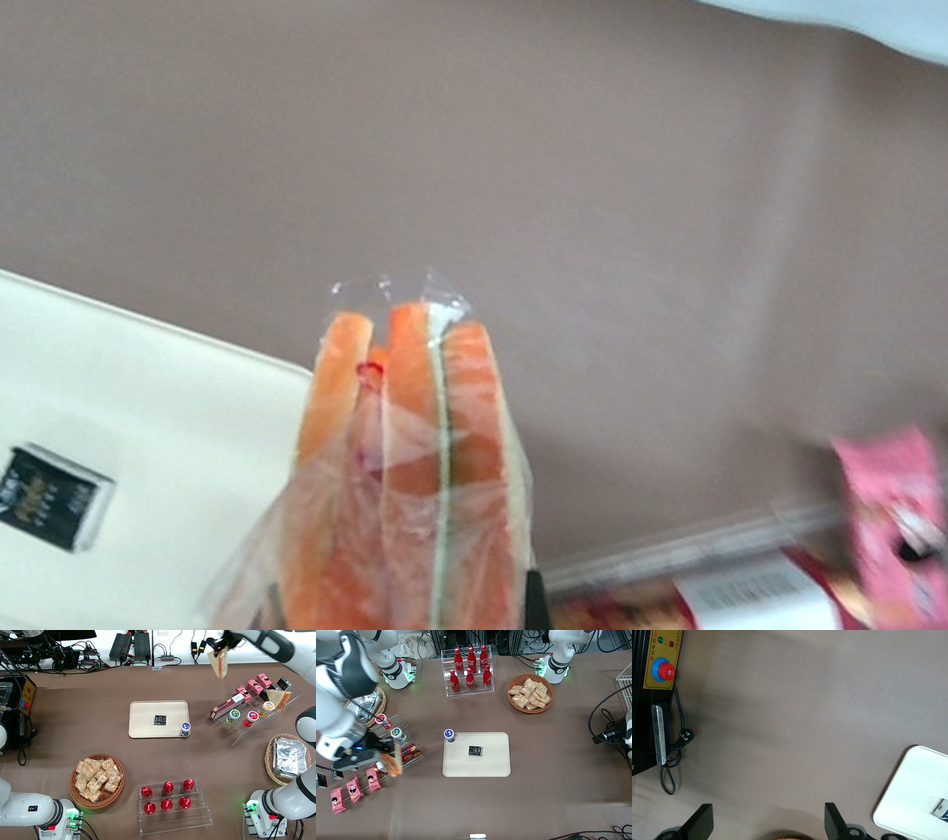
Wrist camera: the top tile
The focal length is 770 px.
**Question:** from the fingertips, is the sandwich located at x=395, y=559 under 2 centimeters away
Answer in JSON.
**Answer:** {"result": false}

